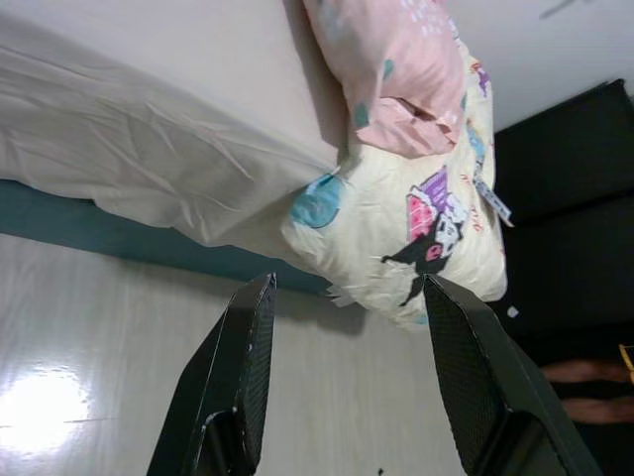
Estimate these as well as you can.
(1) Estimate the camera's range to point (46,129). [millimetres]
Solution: About 413 millimetres.
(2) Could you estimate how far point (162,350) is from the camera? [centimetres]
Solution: I'd estimate 77.9 centimetres.
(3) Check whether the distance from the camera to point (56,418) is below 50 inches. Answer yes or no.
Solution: yes
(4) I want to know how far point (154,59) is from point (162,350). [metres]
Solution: 0.575 metres or so.
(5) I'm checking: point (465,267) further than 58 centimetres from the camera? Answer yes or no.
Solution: yes
